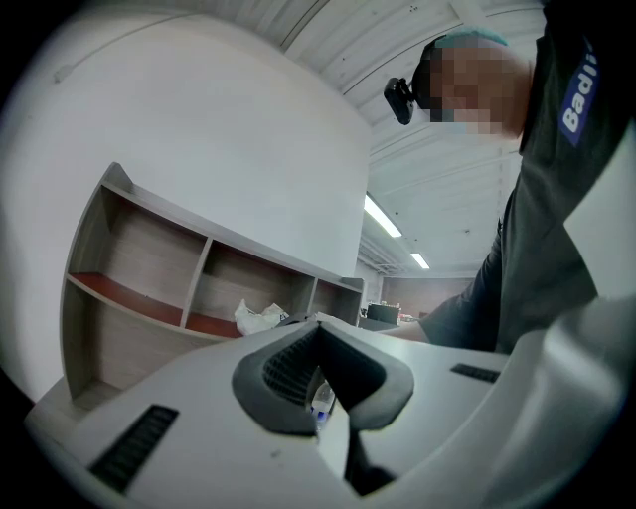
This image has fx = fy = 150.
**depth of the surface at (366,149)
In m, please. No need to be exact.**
about 1.06 metres

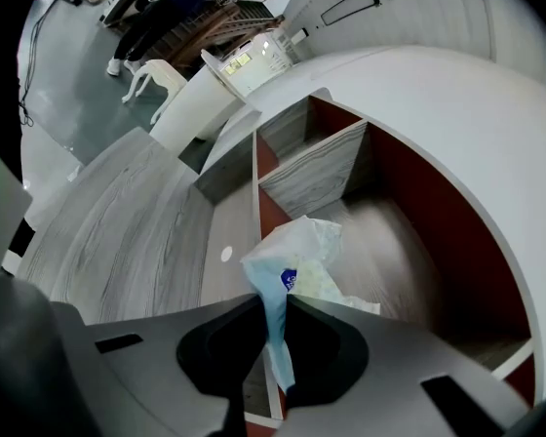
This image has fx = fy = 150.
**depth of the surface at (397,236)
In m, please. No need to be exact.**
about 0.19 metres

